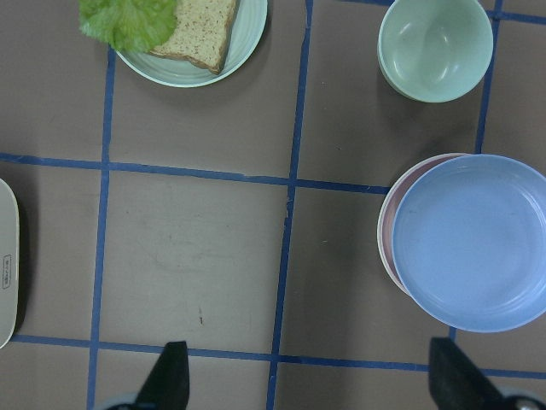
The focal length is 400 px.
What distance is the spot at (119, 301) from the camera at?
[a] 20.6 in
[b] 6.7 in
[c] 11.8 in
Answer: [a] 20.6 in
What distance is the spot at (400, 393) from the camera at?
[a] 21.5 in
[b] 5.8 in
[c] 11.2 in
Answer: [a] 21.5 in
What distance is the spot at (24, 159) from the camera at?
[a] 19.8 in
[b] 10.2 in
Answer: [a] 19.8 in
